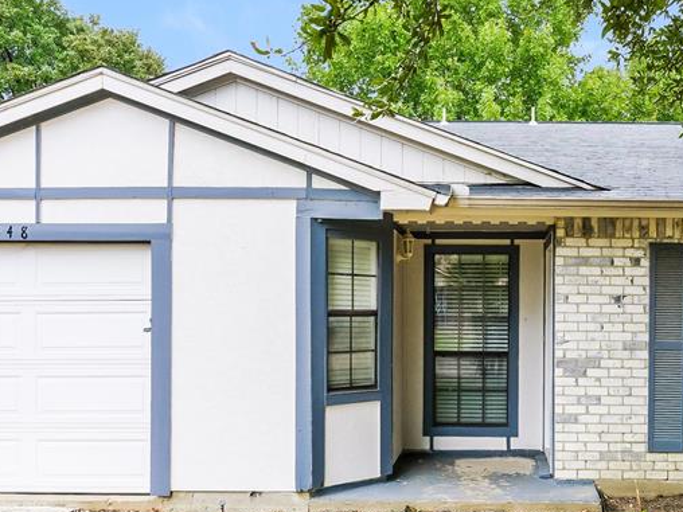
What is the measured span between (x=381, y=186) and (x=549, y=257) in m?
2.08

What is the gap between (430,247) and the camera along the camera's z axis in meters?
7.88

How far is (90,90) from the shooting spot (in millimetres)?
6530

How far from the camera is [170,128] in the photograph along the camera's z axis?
656 centimetres

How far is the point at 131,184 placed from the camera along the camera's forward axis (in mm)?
6591

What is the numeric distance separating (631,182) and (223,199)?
3788 mm

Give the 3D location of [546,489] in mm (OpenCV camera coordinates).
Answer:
(1855, 2113, 6319)

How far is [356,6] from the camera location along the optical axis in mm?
3345

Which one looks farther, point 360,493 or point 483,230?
point 483,230

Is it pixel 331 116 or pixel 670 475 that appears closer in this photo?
pixel 670 475

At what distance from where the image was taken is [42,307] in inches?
267

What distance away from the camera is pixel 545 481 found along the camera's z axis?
6.57 m

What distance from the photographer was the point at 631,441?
641 cm

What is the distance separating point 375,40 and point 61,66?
41.3 feet

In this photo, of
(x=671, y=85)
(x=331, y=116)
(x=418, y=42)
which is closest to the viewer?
(x=418, y=42)

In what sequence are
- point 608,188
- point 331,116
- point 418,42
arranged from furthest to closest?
point 331,116
point 608,188
point 418,42

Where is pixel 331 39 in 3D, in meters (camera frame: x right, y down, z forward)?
(-0.03, -0.90, 3.14)

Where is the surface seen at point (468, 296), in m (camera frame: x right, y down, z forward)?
(1.39, 0.44, 7.80)

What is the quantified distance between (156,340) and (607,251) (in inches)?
162

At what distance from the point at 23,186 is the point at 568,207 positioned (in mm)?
4775

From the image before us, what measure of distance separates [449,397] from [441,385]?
159 millimetres

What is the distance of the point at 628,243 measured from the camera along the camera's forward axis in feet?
21.4

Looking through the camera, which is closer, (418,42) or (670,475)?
(418,42)
